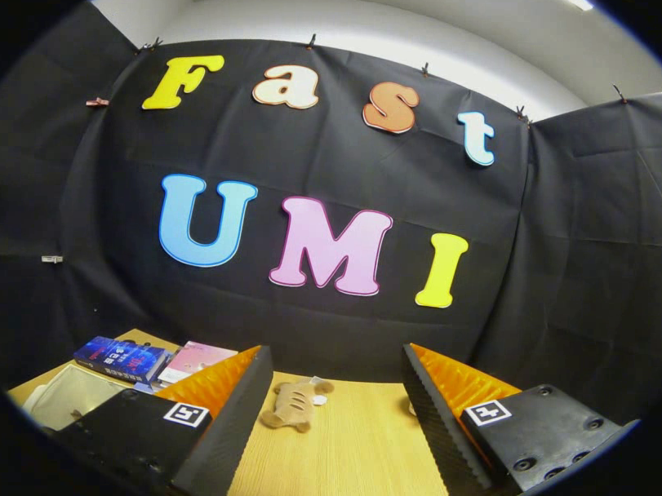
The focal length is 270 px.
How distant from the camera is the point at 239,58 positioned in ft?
2.607

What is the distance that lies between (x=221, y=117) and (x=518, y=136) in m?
1.317

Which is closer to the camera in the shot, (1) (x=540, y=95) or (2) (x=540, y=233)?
(2) (x=540, y=233)

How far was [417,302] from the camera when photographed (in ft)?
2.892

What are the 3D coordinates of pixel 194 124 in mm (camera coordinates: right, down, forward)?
(-503, -509, 786)

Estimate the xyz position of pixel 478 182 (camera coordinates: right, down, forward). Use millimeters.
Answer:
(583, -297, 918)

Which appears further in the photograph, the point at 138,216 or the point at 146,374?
the point at 138,216

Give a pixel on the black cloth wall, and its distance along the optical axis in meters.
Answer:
[335, 183], 0.844 meters

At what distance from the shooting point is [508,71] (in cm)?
97.1

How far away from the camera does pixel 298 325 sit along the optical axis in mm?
834

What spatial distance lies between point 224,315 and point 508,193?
4.043 ft

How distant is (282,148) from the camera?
82.2 centimetres

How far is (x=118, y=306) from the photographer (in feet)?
2.628

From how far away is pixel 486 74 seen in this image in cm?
96.8

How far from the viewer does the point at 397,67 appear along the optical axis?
0.885 meters

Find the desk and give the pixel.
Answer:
(343, 459)

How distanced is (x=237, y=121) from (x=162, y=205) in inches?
16.67

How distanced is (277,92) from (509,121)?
1.083m

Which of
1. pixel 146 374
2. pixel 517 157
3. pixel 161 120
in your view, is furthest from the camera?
pixel 517 157
